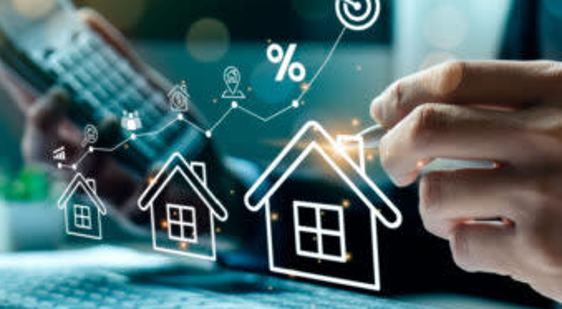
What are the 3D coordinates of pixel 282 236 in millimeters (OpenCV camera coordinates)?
(1, 48, 628)

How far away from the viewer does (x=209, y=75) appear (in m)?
0.66

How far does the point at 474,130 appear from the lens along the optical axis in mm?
504

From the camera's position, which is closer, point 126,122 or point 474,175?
point 474,175

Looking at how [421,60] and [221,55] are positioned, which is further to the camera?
[421,60]

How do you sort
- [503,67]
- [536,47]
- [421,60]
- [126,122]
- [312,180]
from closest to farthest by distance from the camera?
[503,67] < [312,180] < [126,122] < [536,47] < [421,60]

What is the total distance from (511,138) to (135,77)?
1.20 feet

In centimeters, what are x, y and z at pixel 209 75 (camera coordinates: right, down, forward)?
(-4, -5, 66)

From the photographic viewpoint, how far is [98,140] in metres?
0.76

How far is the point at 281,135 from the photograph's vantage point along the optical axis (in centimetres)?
61

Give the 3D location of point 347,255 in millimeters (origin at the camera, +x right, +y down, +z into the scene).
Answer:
(36, 55, 584)

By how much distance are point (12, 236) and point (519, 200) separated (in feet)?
2.41

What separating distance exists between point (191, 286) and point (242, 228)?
0.10 meters

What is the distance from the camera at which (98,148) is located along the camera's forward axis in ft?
2.49

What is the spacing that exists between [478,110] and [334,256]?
13 cm

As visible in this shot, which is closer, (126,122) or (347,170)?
(347,170)

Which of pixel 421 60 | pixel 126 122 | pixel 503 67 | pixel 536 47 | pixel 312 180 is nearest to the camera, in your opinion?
pixel 503 67

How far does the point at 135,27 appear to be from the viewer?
1.64m

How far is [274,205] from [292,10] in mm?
1027

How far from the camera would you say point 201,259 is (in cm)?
72

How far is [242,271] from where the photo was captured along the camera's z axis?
0.73m

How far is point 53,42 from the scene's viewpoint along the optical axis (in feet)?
2.84

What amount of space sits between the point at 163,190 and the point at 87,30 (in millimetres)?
244
